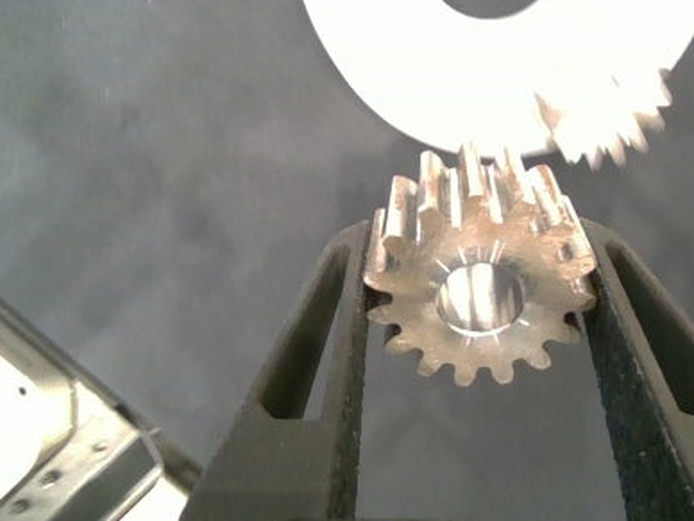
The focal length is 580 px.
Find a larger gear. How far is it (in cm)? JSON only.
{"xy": [478, 260], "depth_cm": 10.2}
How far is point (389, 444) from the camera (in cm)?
29.0
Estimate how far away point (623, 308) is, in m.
0.093
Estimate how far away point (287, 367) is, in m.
0.085
